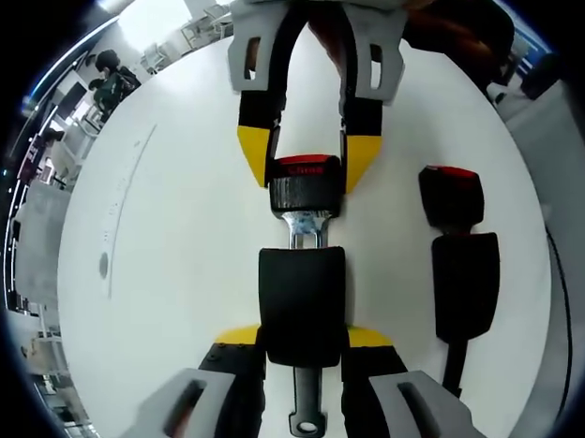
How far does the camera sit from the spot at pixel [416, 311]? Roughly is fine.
Maybe 11 centimeters.
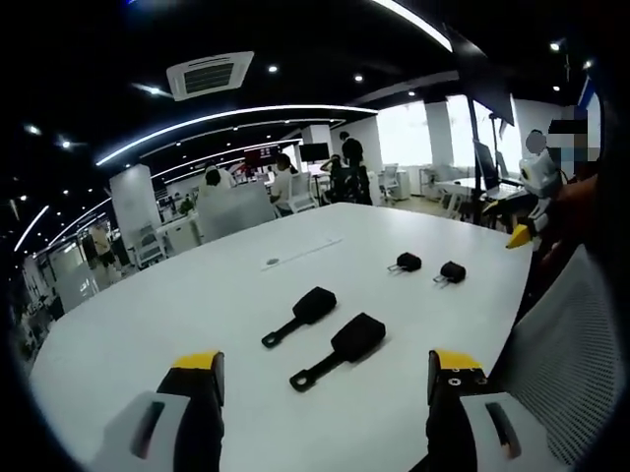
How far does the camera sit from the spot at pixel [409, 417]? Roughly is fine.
Maybe 17 centimeters.
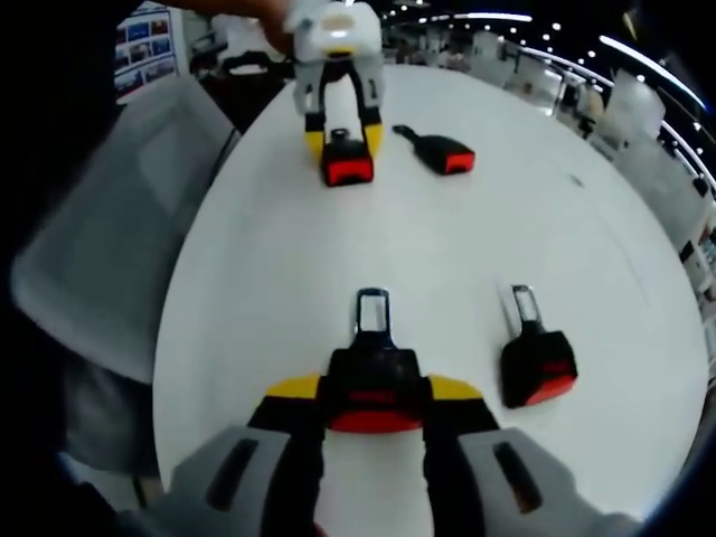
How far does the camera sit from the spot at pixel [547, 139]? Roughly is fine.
Maybe 41 centimeters.
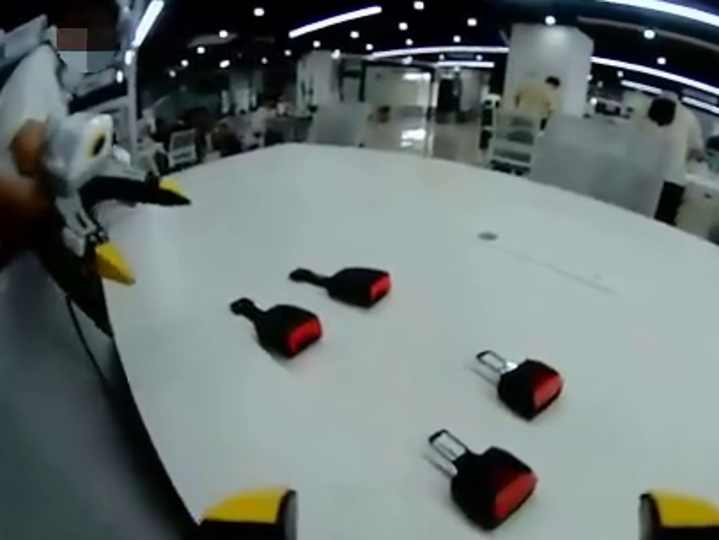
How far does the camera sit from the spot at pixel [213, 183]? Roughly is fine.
Maybe 127 centimeters.
